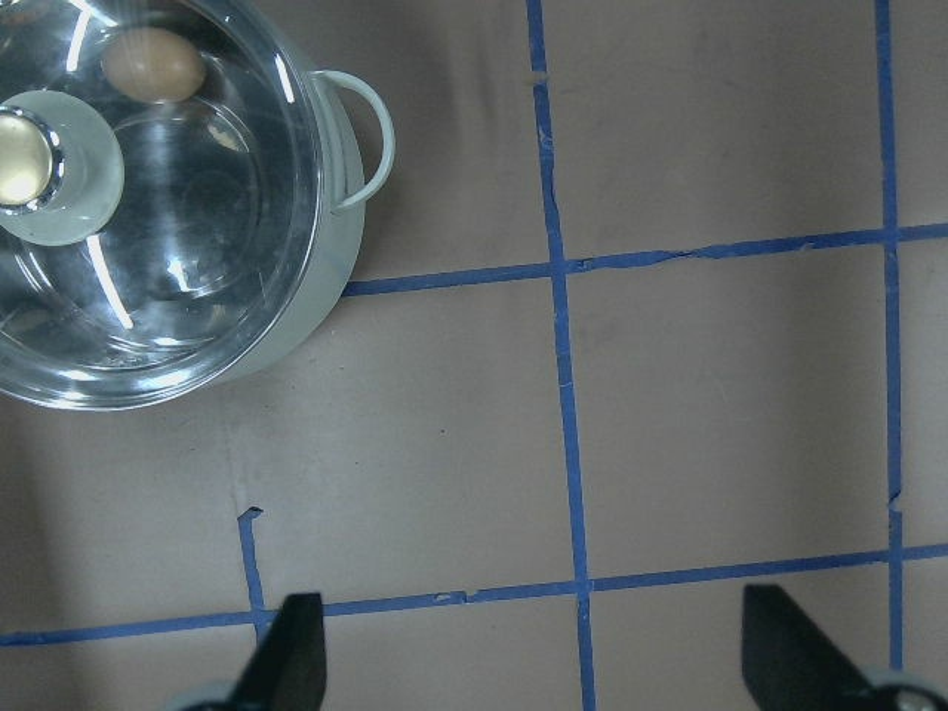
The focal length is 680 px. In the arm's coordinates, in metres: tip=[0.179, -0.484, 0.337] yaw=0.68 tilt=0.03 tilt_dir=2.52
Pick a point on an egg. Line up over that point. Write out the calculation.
Egg: pixel (153, 65)
Going straight down, the gripper lands at: (499, 404)
Error right in the image ≈ -0.200 m
Error up in the image ≈ 0.213 m
Image right, in the arm's axes = (cos(yaw), sin(yaw)) = (cos(0.68), sin(0.68)) = (0.778, 0.629)
Image up, in the arm's axes = (-sin(yaw), cos(yaw)) = (-0.629, 0.778)
Move = error right * image right + error up * image up = -0.200 * (0.778, 0.629) + 0.213 * (-0.629, 0.778) = (-0.290, 0.040) m
Goal = tip + move = (0.179, -0.484) + (-0.290, 0.040) = (-0.111, -0.444) m
Distance to move = sqrt((-0.290)^2 + 0.040^2) = 0.293 m
Lined up to begin with (within 0.02 m)? 0.293 >= 0.02, so no
